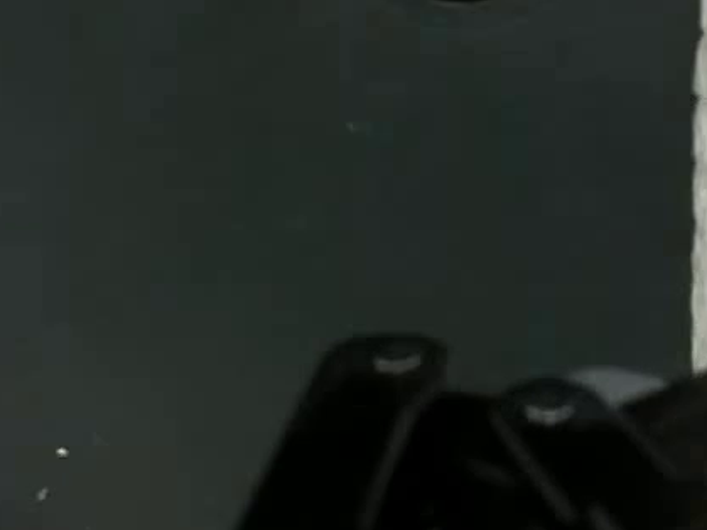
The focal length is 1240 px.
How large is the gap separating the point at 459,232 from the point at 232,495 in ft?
0.390

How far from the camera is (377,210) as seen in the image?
1.304 ft

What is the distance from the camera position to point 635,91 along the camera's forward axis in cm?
35.8

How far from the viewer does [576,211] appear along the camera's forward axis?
369 mm

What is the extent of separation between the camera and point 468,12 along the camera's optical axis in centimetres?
37.8

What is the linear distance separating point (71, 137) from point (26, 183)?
2.4 cm

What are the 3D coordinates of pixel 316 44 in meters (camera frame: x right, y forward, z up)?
(-0.011, 0.401, 0.070)

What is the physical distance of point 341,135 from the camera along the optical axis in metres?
0.400

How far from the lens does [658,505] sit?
10.3 centimetres

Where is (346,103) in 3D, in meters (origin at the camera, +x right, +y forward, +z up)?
(-0.002, 0.398, 0.051)

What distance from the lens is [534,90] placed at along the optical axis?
0.372 m

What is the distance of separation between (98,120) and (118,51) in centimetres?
2.4

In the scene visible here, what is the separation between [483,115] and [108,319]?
14.9 centimetres

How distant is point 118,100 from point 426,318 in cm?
12.8

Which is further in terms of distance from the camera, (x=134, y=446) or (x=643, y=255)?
(x=134, y=446)

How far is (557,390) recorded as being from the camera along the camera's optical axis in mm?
124

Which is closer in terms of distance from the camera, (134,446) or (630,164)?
(630,164)

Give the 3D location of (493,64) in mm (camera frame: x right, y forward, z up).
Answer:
(42, 376, 61)

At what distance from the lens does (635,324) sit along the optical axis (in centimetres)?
36.4

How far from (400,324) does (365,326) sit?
1.2cm
